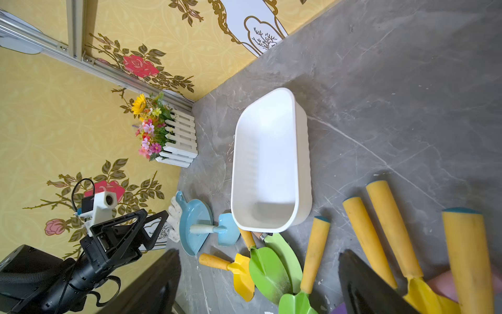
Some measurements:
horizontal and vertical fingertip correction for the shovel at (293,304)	Right 5.5 cm, down 21.2 cm.
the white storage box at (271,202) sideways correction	Right 2.9 cm.
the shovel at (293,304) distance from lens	26.3 cm.
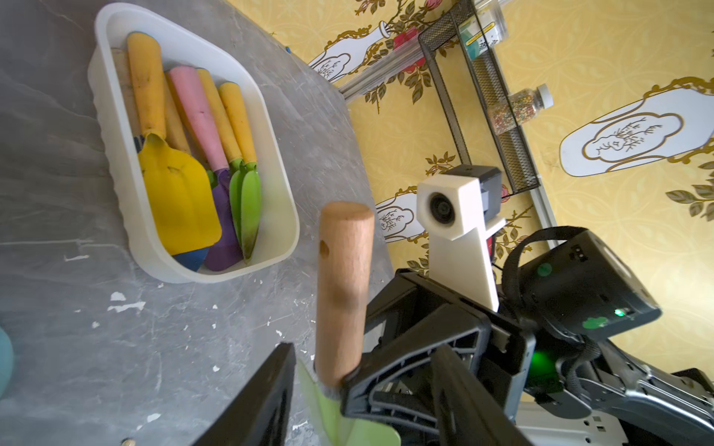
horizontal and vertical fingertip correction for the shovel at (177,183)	Left 15.7 cm, up 1.4 cm.
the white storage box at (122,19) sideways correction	Left 20.2 cm.
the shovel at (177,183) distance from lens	21.6 cm.
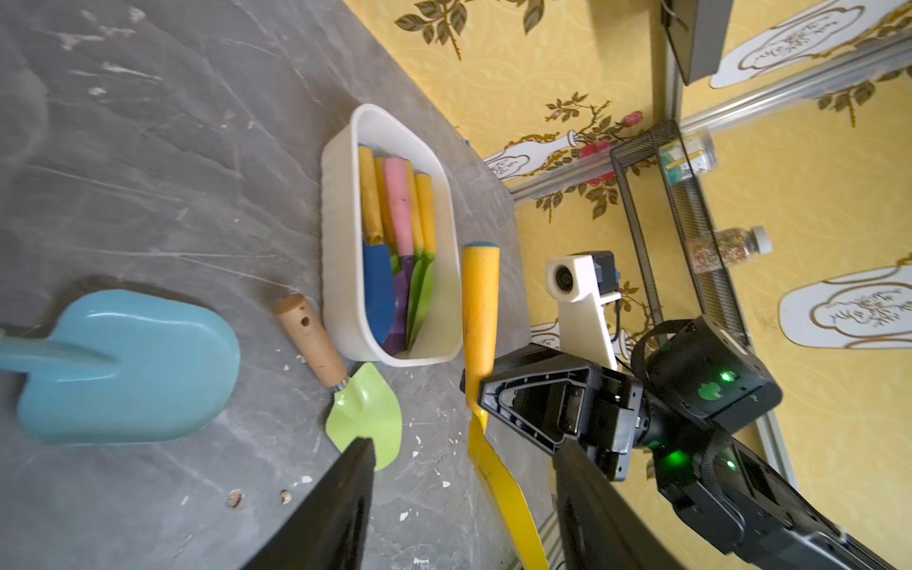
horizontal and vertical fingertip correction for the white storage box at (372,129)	Left 9.2 cm, up 6.6 cm.
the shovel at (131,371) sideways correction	Left 18.3 cm.
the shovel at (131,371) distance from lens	17.8 cm.
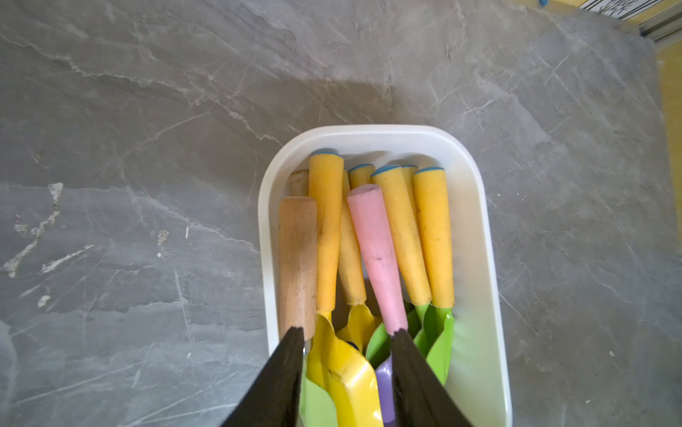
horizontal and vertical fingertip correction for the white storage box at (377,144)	Right 2.6 cm, up 4.8 cm.
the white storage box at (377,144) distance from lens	17.1 cm.
